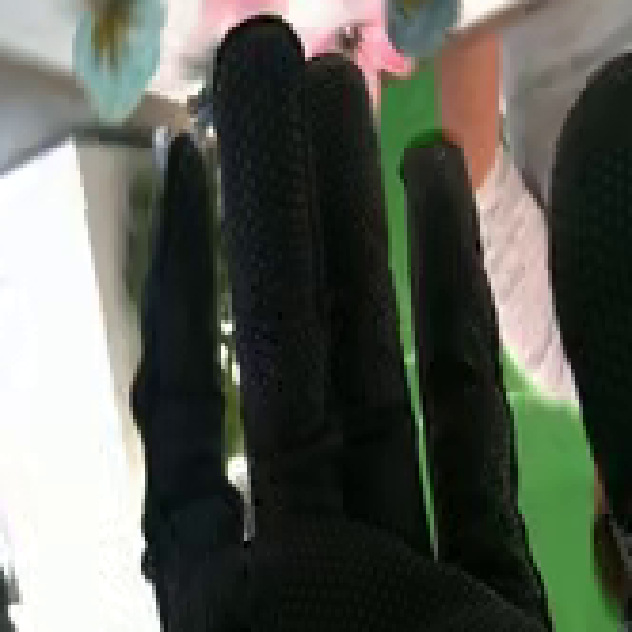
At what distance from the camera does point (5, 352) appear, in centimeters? About 252.8 centimeters from the camera.
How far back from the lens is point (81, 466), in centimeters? Roughly 250.1 centimeters.
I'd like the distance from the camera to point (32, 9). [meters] 0.192 meters from the camera.
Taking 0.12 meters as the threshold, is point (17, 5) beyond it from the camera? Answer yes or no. yes
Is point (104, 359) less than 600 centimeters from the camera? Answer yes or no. yes
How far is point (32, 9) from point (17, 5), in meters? roughly 0.005 meters
